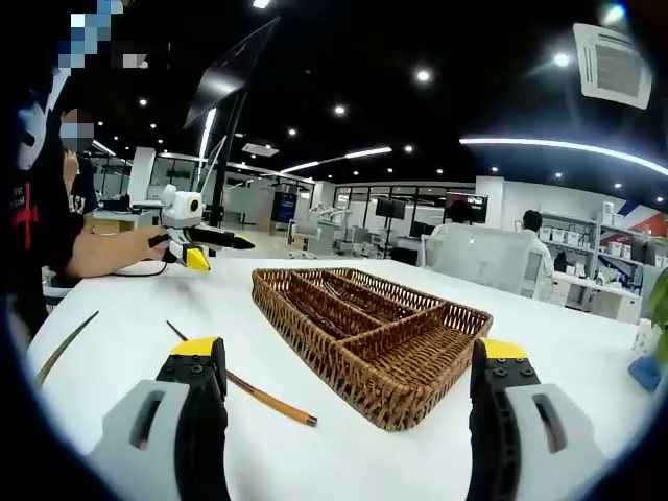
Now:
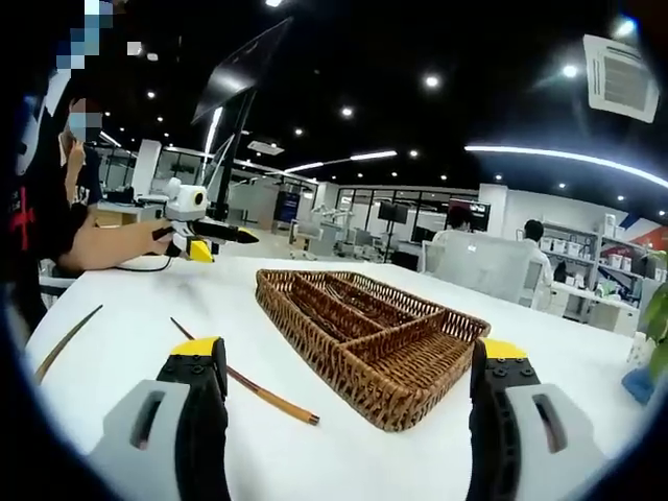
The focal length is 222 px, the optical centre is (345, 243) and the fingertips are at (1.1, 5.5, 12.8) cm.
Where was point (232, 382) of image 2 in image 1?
[229, 383]
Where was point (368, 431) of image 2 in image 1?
[369, 431]
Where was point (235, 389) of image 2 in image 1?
[232, 390]
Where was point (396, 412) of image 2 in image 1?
[397, 411]
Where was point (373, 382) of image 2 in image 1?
[372, 379]
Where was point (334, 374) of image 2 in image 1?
[332, 372]
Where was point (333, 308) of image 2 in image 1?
[331, 305]
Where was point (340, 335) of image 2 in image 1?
[339, 332]
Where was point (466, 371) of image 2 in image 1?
[468, 366]
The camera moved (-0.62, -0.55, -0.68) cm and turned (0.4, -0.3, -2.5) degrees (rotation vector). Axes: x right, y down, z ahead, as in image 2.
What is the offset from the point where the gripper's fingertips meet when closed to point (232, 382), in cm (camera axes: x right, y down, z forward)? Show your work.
In image 1: (229, 383)
Lens distortion: too large to triangulate
Estimated depth ≈ 16.2 cm
Right of the camera ≈ -10.9 cm
Down from the camera ≈ 13.5 cm
Offset = (right, down, depth) − fingertips = (-10.9, 13.5, 16.2) − (1.1, 5.5, 12.8) = (-12.0, 8.0, 3.4) cm
Between the fingers? no
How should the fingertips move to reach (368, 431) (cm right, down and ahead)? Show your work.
In image 1: (369, 431)
Lens distortion: too large to triangulate
Estimated depth ≈ 13.7 cm
Right of the camera ≈ 2.0 cm
Down from the camera ≈ 16.1 cm
Offset = (right, down, depth) − fingertips = (2.0, 16.1, 13.7) − (1.1, 5.5, 12.8) = (0.9, 10.6, 0.9) cm
Between the fingers? no
